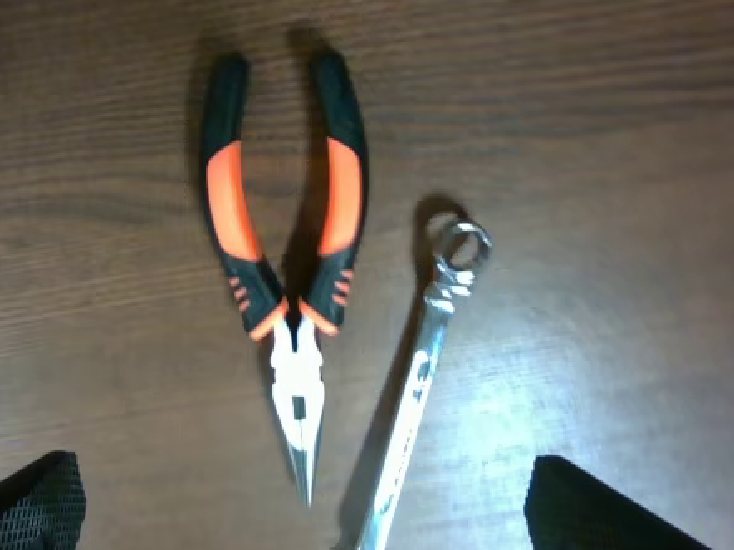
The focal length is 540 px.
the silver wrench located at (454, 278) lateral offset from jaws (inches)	right by 2.1
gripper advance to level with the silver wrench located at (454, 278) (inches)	4.2
